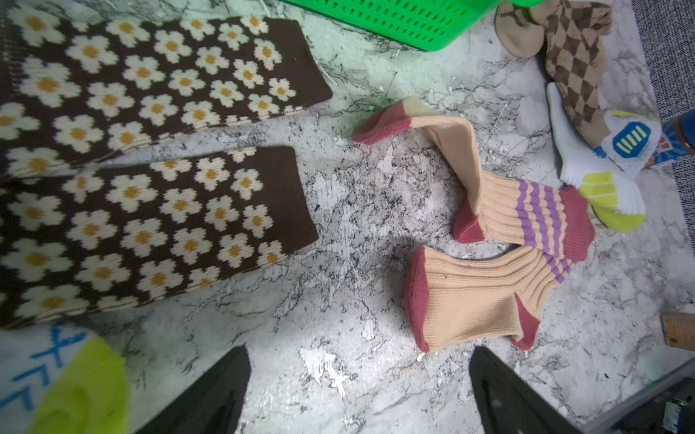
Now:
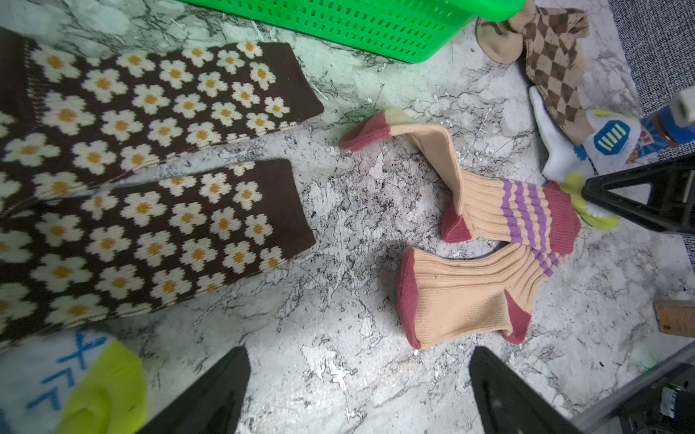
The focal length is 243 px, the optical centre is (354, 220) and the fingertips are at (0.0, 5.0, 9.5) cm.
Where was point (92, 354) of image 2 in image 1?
[69, 350]
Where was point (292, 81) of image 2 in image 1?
[299, 62]
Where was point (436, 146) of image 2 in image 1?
[456, 141]
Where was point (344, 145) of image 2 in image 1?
[359, 136]
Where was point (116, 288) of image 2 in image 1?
[99, 279]
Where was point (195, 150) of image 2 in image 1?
[191, 132]
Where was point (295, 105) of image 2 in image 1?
[302, 88]
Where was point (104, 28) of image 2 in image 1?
out of view
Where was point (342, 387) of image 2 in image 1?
[341, 393]
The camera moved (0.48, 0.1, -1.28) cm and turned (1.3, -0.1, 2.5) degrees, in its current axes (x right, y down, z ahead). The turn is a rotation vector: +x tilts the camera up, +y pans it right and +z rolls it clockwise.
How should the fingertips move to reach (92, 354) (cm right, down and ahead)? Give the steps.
Same point in image 1: (69, 350)
Lens distortion: small
Corrected for the turn = (69, 350) rotated by (-1.3, 0.1, -2.5) degrees = (72, 369)
Disparity in x = 72 - 92 = -20 px
Pixels from centre = 72 - 354 = -282 px
Depth = (focal length * move right - pixels from centre * move ahead) / disparity = (243 * 0.48 - (-282) * (-1.28)) / (-20) = (116.64 - 360.96) / (-20) = -244.32 / (-20) = 12.2 cm
Right of the camera ~ -13.3 cm
Down from the camera ~ 6.3 cm
From the fingertips = (right, down, depth) - fingertips = (-13.3, 6.3, 12.2) - (0.0, 5.0, 9.5) = (-13.3, 1.3, 2.7) cm
Between the fingers? no
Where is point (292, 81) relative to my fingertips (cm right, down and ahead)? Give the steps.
Same point in image 1: (299, 62)
Lens distortion: small
Corrected for the turn = (299, 62) rotated by (-1.3, 0.1, -2.5) degrees = (294, 72)
Disparity in y = 72 - 81 = -9 px, too small to triangulate
Depth by eye ~ 20.2 cm
Right of the camera ~ -5.2 cm
Down from the camera ~ -10.9 cm
From the fingertips = (right, down, depth) - fingertips = (-5.2, -10.9, 20.2) - (0.0, 5.0, 9.5) = (-5.2, -15.9, 10.7) cm
Between the fingers? no
